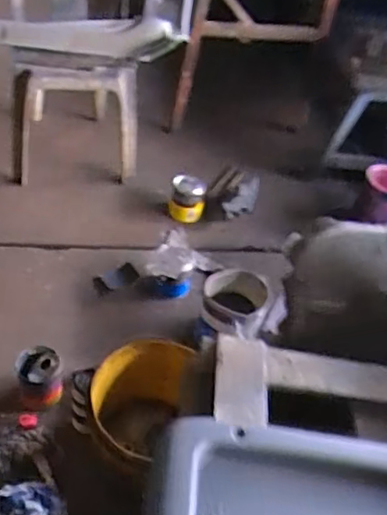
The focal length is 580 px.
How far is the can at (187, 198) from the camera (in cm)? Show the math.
Opposite edges: (187, 174), (187, 223)
Physical size ~ 16.6 cm
Apparent size = 223 - 174 = 49 px
Depth = focal length * physical size / apparent size = 580 * 16.6 / 49 = 196.5 cm
